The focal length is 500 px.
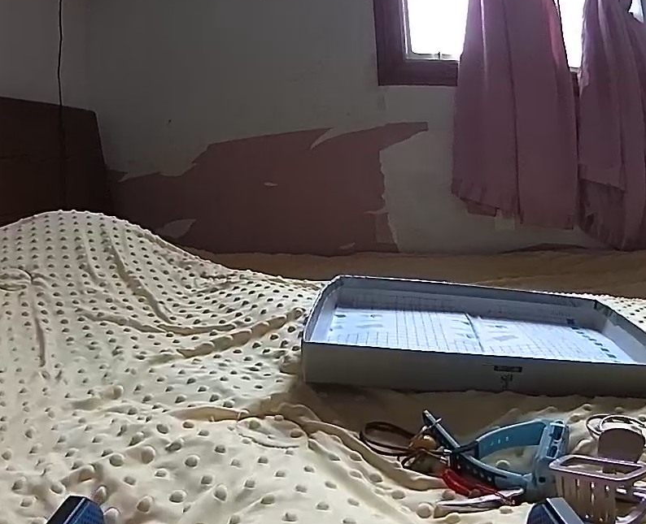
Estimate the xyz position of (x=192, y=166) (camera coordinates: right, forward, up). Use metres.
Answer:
(-0.390, 1.475, 0.301)

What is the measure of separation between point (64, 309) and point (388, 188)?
1045 millimetres

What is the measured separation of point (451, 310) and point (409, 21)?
3.708ft

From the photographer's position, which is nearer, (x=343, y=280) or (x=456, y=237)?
(x=343, y=280)

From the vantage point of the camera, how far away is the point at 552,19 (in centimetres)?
124.4

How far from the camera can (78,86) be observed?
1338mm

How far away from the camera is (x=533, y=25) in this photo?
1236mm

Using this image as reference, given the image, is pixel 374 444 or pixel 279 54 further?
pixel 279 54

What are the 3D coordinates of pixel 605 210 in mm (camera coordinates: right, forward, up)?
(820, 1303, 184)

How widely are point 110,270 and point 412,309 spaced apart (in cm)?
40.5

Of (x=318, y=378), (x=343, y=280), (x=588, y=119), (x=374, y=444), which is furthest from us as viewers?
(x=588, y=119)

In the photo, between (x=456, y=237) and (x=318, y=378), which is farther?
(x=456, y=237)

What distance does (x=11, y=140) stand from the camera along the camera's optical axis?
3.310 feet

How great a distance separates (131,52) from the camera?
1426mm

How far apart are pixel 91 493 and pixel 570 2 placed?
1708 millimetres

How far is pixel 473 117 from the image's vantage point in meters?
1.312

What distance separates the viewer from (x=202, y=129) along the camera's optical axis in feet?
4.771

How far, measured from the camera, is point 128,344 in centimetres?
48.8

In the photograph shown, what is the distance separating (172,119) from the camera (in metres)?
1.454

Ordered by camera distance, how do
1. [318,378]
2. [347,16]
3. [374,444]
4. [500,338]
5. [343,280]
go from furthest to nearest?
[347,16]
[343,280]
[500,338]
[318,378]
[374,444]

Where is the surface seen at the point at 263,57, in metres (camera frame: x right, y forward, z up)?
(-0.172, 1.405, 0.619)

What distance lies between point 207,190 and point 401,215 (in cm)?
57.6

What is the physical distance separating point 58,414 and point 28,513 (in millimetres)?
129
